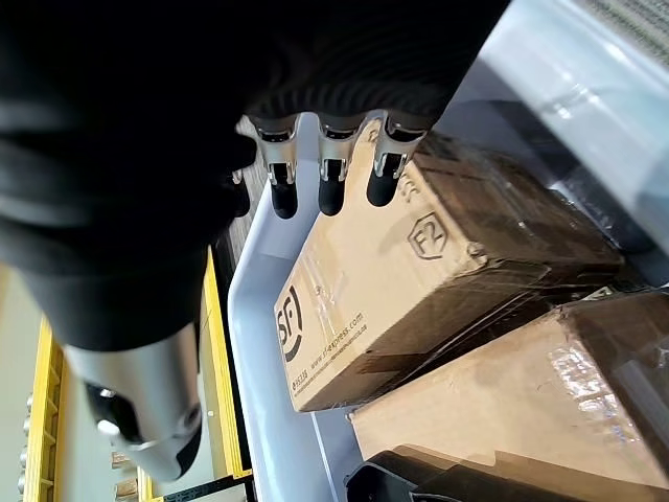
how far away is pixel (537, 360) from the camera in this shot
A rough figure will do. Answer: 20 cm or so.
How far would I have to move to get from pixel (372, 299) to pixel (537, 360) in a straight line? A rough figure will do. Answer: roughly 12 cm
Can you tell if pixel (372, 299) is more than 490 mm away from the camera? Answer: No
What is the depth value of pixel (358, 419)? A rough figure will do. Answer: I'd say 38 cm.
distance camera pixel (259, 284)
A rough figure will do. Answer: Pixel (259, 284) sits about 47 cm away.
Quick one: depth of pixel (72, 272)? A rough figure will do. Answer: Roughly 5 cm.
